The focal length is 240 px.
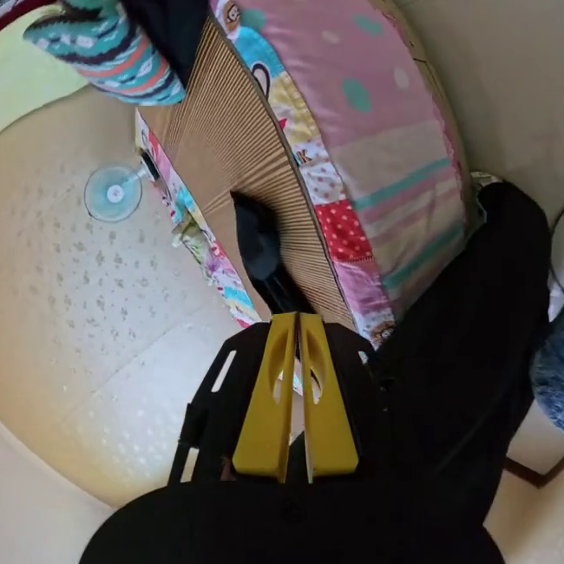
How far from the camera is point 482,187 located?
0.469m

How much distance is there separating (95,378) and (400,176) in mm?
2015

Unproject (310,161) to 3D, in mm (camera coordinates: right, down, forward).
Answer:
(38, -172, 327)

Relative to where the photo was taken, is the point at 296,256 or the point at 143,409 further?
the point at 143,409

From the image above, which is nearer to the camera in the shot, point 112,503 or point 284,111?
point 284,111

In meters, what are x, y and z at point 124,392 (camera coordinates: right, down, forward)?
(-1.187, 0.768, 1.457)

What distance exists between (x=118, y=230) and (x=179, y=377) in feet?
3.715

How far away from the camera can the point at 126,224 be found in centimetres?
139.5

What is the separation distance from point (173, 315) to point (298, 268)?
4.419ft

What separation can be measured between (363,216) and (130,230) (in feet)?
5.136

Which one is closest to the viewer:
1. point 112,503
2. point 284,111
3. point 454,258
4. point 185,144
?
point 284,111

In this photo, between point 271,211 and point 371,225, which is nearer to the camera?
point 371,225

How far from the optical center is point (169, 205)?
1.441m

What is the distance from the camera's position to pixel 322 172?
0.321 meters

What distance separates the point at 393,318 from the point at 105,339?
1761 mm

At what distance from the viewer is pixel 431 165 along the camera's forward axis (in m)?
0.359

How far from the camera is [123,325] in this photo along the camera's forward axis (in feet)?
4.744

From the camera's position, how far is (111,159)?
4.026 feet

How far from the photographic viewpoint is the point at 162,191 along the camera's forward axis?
1.382m

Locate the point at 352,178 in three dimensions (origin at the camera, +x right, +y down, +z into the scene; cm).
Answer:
(9.3, -14.2, 30.8)

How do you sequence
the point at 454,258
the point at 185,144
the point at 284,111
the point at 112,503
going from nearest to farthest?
the point at 284,111
the point at 454,258
the point at 185,144
the point at 112,503

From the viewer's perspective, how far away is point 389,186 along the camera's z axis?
327 mm

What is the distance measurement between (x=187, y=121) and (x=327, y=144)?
1.527 feet
